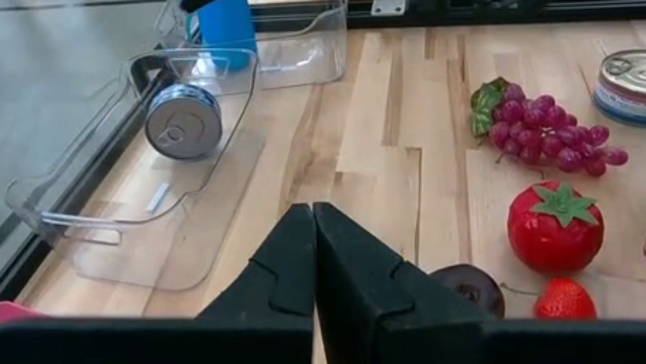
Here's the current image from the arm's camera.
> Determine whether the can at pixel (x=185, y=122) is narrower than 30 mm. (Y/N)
N
